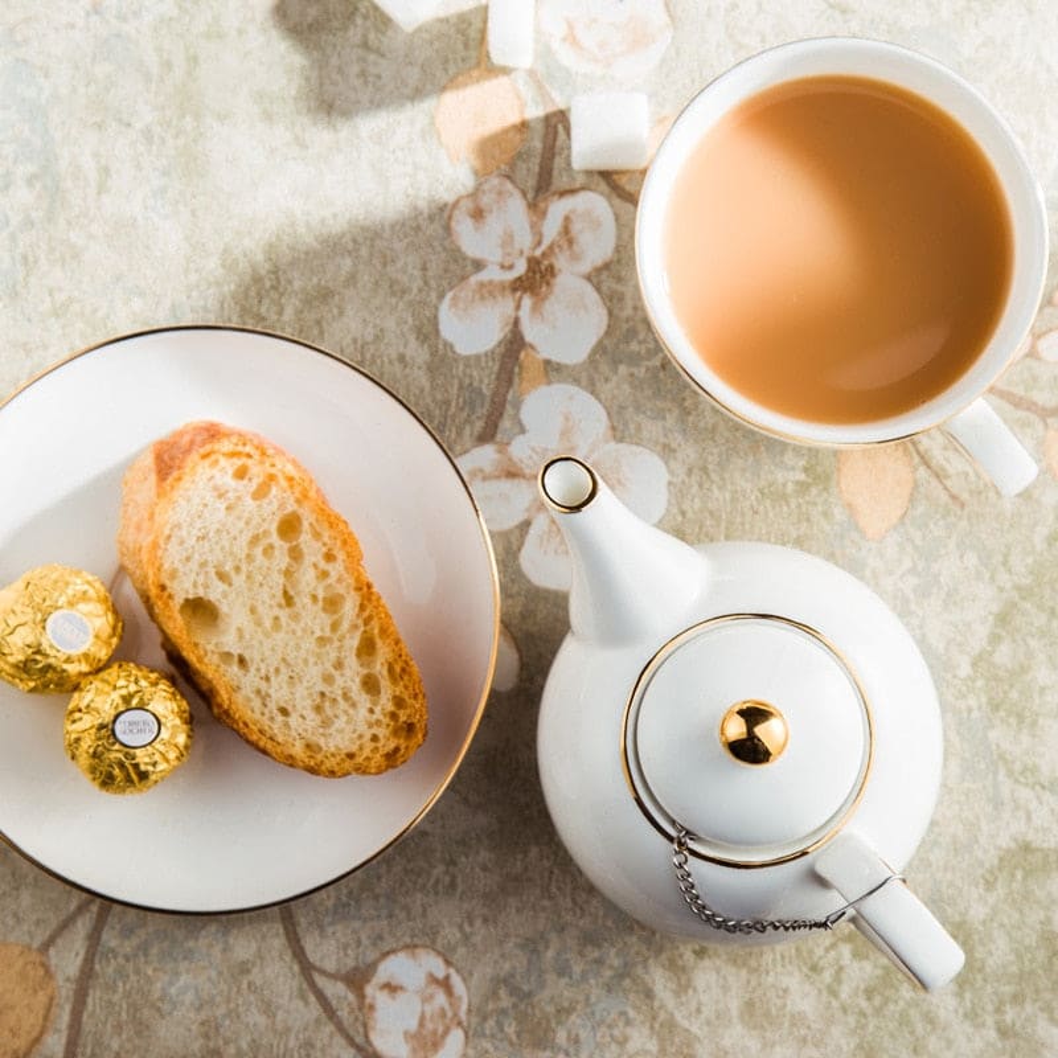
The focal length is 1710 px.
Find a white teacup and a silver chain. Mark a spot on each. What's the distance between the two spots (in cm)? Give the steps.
White teacup: pixel (1025, 251), depth ≈ 40.5 cm
Silver chain: pixel (749, 922), depth ≈ 38.0 cm
Offset across the image ≈ 16.8 cm
Depth offset = 40.5 − 38.0 = 2.5 cm
Distance = √(offset across the image² + depth offset²) = √(16.8² + 2.5²) = 17.0 cm
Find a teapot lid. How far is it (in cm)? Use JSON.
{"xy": [747, 738], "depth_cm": 34.0}
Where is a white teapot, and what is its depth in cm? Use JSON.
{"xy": [735, 738], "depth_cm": 34.0}
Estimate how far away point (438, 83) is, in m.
0.461
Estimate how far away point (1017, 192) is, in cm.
40.6
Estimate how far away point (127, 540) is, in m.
0.434
